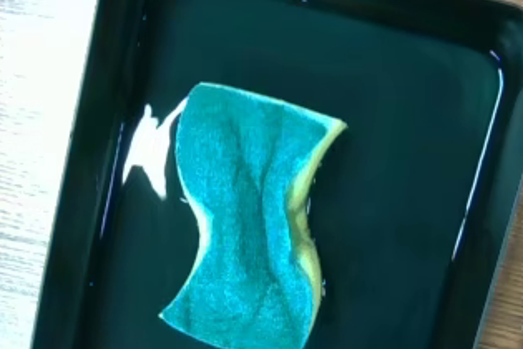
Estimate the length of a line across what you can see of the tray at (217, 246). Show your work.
Real size ≈ 19.2 cm
Edge pixels: (57, 214), (487, 301)
Size in the image = √((487 - 57)² + (301 - 214)²) = 439 px
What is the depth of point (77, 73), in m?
0.260
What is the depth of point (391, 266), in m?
0.266
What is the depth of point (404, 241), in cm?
26.5
